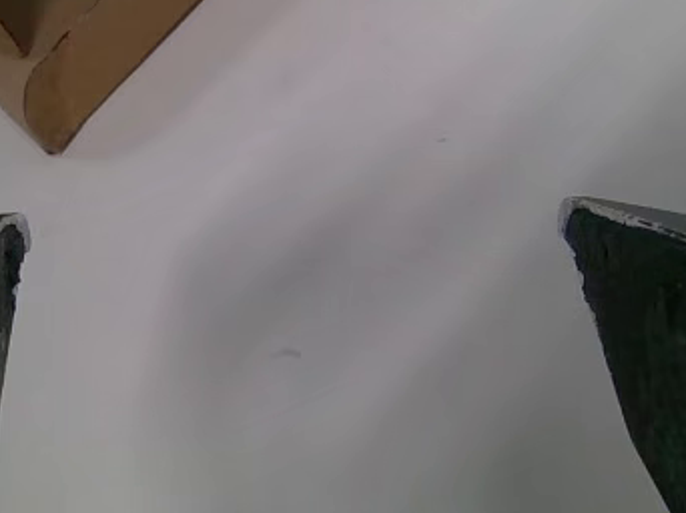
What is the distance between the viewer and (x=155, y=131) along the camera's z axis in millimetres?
170

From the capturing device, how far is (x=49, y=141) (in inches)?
6.71

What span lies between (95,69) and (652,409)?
133mm

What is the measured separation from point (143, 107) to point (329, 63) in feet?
0.14

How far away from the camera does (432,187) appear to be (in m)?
0.15

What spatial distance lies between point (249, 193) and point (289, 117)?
0.73 inches

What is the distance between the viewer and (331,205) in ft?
0.50

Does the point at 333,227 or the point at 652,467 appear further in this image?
the point at 333,227

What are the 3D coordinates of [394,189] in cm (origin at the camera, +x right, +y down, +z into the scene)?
(0.9, -1.3, 15.0)

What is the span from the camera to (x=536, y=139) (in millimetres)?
146

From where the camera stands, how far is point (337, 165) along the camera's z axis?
0.509 feet

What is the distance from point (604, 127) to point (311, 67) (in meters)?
0.06

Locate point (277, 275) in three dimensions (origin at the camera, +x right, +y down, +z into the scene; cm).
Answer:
(-1.2, 0.3, 14.9)

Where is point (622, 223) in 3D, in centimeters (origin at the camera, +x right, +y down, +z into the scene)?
(3.1, -0.4, 9.4)

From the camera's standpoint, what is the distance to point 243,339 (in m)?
0.15

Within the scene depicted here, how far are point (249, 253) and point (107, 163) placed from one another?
4.3 cm

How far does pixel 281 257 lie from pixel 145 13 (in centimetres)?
6.7

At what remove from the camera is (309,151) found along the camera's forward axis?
0.518ft

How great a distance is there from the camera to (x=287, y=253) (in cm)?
15.0

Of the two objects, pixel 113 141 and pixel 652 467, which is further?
pixel 113 141
